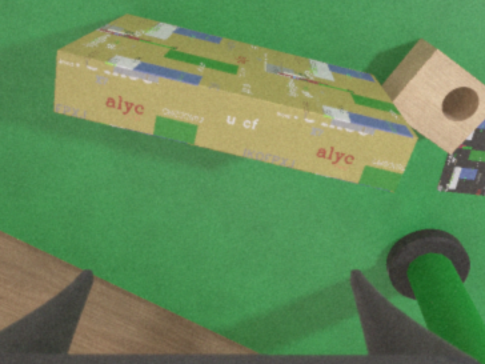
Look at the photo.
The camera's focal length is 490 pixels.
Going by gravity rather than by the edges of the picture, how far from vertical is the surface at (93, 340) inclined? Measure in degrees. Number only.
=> 0
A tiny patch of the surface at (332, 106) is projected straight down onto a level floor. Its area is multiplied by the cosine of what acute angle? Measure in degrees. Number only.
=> 90
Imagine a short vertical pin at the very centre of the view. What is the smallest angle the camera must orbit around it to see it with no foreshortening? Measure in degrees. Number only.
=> 63
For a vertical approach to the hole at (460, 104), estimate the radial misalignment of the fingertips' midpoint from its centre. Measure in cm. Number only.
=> 18.8
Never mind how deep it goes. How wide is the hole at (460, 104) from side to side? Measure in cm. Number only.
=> 3.2
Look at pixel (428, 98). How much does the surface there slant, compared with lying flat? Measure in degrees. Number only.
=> 0
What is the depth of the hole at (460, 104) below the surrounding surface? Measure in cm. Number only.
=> 3.7
